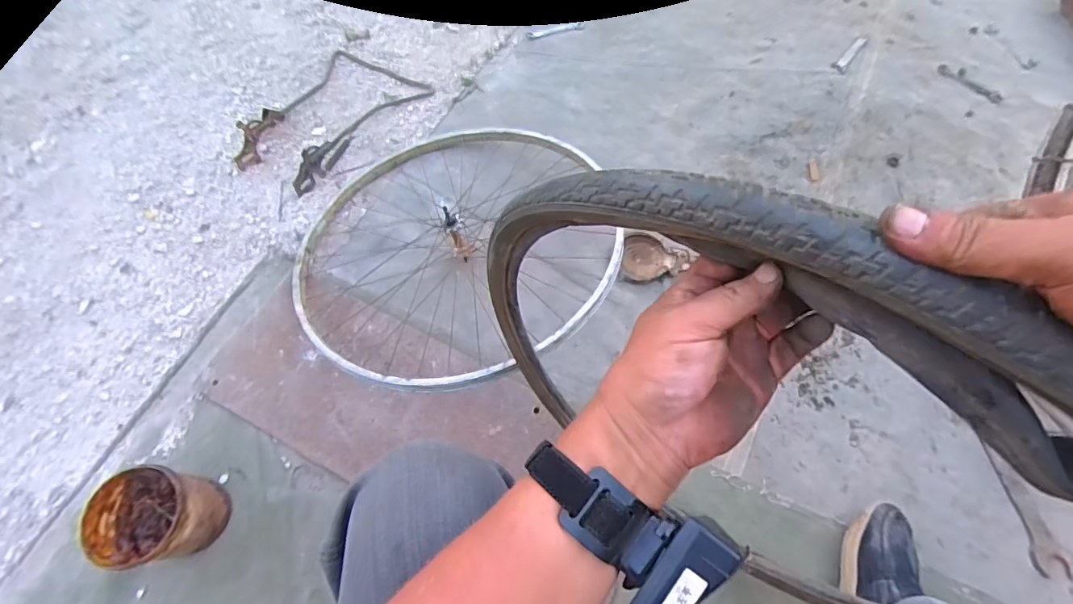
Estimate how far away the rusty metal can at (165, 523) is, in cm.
69.6
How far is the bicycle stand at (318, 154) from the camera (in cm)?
105.4
